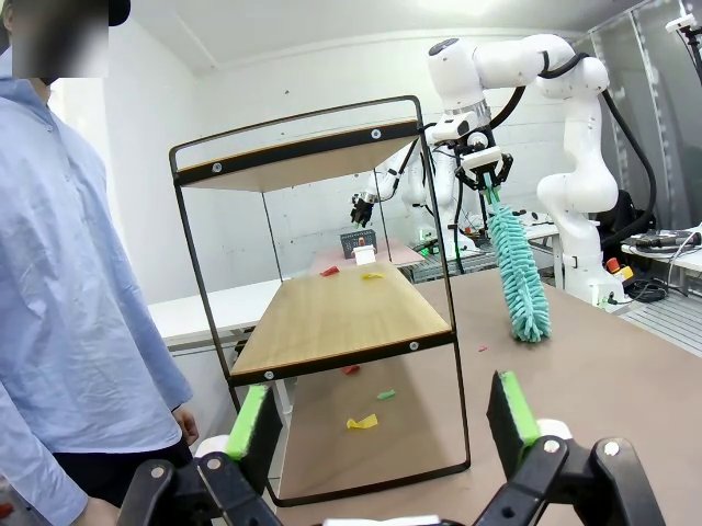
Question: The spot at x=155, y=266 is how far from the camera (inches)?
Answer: Looks like 80.6 inches.

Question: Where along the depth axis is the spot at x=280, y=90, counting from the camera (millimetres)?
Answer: Maybe 3507 millimetres.

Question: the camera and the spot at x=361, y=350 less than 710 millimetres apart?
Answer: Yes.

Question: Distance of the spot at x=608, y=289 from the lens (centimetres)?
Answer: Looks like 93.2 centimetres.

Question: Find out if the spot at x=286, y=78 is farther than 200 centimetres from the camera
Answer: Yes.

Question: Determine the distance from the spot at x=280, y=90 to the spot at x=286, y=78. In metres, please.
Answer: 0.138 metres

